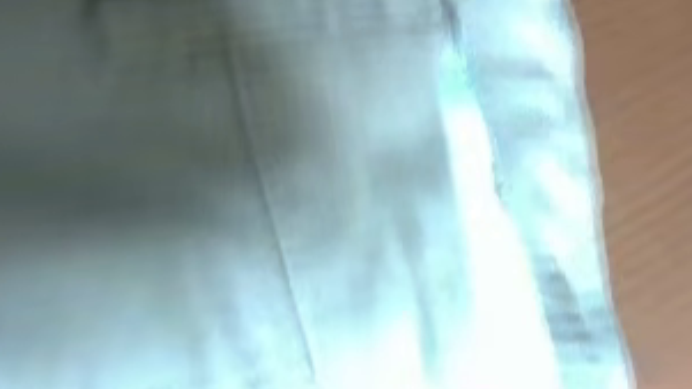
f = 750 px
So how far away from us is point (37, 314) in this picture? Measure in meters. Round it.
0.16 meters.
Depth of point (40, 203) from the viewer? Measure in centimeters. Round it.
15 centimeters.
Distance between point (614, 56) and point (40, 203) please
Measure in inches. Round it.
5 inches.
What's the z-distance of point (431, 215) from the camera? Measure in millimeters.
167 millimeters.
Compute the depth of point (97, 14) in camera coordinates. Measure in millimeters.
147 millimeters.
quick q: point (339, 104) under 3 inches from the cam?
No.
